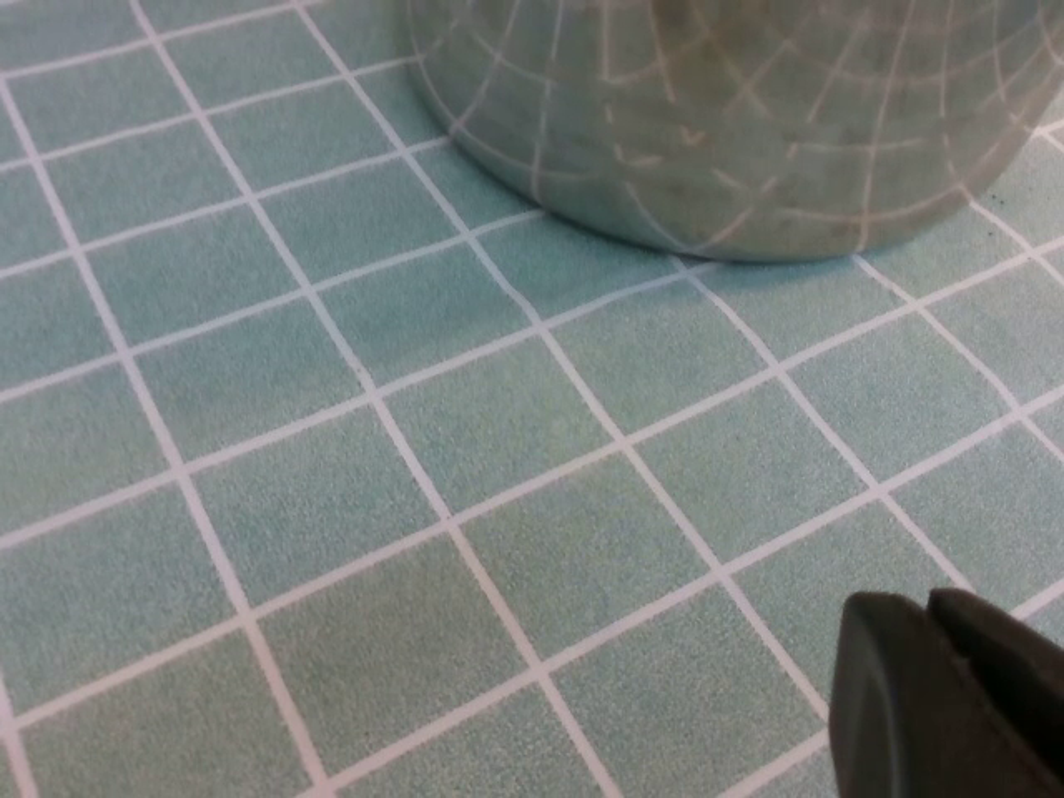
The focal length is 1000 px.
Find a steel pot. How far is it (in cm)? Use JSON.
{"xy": [732, 117], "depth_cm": 25.9}
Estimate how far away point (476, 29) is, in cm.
27.9
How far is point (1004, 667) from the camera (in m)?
0.09
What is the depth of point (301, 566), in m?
0.23
